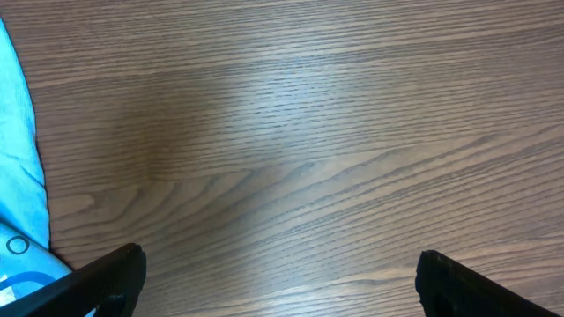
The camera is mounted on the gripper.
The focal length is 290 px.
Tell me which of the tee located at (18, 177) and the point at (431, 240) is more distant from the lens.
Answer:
The point at (431, 240) sits farther back.
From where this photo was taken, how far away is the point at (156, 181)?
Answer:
It's about 23.9 cm away.
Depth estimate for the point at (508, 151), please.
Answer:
The point at (508, 151) sits about 28.7 cm away.
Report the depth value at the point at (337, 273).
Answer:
27.8 cm.
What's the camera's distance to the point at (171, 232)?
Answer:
Its depth is about 24.8 cm.
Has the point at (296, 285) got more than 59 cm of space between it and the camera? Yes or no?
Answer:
No.
